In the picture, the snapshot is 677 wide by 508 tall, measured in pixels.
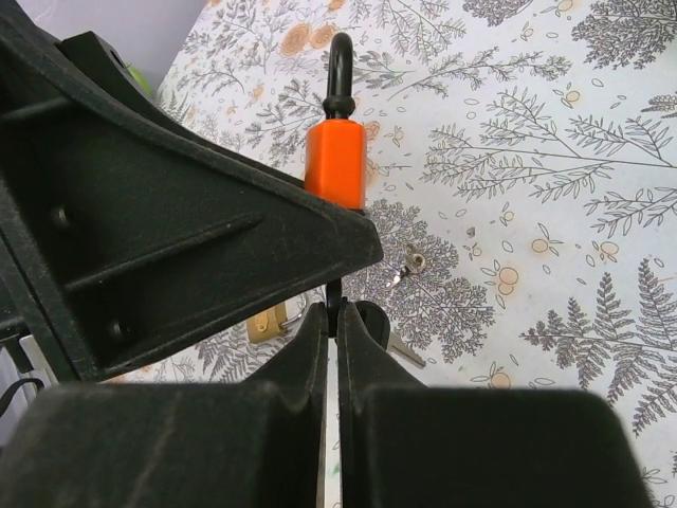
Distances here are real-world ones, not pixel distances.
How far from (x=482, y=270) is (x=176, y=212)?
7.66 inches

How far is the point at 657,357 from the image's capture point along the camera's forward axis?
0.192 meters

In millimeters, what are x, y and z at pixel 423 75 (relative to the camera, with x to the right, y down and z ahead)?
(66, -142, 321)

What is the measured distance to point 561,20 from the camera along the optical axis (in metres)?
0.270

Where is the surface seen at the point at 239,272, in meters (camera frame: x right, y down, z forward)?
(-0.026, 0.004, 0.111)

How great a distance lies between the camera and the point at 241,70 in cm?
47.4

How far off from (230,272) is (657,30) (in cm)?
27.9

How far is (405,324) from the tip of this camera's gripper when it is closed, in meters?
0.128

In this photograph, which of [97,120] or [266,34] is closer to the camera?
[97,120]

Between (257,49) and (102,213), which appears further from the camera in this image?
(257,49)

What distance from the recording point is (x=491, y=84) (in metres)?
0.285

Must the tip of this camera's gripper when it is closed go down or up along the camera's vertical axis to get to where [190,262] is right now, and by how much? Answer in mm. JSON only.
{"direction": "up", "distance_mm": 18}

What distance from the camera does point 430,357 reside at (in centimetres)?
25.2

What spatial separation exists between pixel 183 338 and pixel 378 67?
0.317m

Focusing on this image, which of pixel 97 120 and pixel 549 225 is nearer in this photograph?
pixel 97 120

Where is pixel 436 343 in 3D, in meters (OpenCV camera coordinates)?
(0.059, 0.051, 0.253)

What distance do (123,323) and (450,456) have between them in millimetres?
97

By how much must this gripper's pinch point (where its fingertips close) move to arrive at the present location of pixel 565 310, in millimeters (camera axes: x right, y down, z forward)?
(121, 8, 70)

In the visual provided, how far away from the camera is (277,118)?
40.9 cm

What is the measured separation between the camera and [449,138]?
11.46 inches

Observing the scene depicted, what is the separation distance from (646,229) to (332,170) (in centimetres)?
18.1

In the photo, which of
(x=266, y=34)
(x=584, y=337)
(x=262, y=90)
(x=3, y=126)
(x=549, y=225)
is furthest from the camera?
(x=266, y=34)

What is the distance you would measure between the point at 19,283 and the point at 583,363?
0.756ft

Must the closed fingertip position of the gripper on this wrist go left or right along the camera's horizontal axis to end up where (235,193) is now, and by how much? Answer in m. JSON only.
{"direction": "left", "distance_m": 0.025}

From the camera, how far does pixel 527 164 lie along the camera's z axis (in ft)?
0.834

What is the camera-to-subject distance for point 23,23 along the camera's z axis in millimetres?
90

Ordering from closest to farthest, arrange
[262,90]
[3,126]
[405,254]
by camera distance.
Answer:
[3,126]
[405,254]
[262,90]
